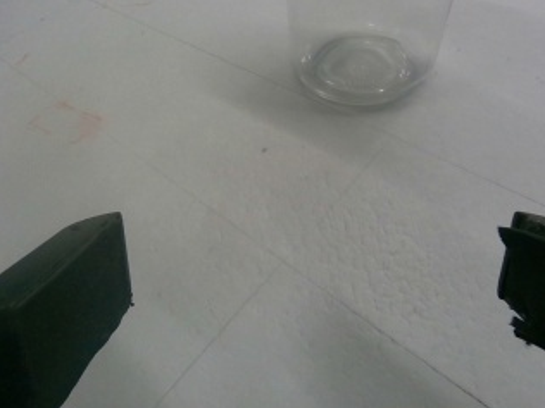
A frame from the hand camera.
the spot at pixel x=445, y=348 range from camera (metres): 0.137
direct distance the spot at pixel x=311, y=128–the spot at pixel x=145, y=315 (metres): 0.127
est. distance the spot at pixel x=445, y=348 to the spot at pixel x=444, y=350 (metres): 0.001
